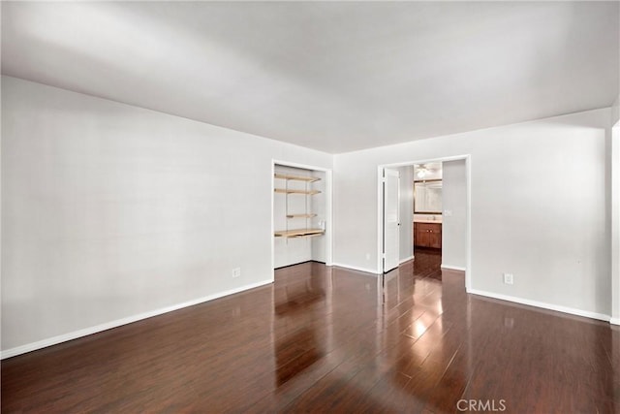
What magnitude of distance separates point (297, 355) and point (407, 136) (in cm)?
371

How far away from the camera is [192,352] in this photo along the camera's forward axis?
2514 mm

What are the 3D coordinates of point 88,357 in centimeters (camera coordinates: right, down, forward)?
(-206, 140, 244)

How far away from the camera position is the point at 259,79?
8.10 ft

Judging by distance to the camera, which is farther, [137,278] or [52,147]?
[137,278]

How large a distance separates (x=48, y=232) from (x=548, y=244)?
592 centimetres

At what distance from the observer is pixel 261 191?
4.58 metres

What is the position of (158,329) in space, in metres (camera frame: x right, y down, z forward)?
(-1.73, 1.39, 2.99)

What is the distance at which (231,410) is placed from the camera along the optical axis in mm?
1787

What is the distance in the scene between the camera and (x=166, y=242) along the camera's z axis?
3.45 meters

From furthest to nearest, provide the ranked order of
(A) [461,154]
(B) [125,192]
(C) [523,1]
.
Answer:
(A) [461,154]
(B) [125,192]
(C) [523,1]

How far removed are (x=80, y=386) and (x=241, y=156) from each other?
127 inches

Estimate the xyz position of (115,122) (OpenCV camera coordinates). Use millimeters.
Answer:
(-2256, -979, 3043)

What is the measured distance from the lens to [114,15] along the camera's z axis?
1.63 metres

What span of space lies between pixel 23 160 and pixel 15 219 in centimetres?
57

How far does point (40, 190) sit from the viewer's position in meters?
2.59

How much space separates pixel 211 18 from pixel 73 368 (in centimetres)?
303

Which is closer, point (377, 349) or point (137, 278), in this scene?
point (377, 349)

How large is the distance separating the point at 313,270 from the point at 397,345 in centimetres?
316

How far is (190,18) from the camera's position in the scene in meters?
1.66

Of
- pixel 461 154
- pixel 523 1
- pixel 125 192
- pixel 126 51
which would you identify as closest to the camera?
pixel 523 1

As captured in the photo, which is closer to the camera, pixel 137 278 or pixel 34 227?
pixel 34 227

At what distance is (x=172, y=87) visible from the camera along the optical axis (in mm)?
2654
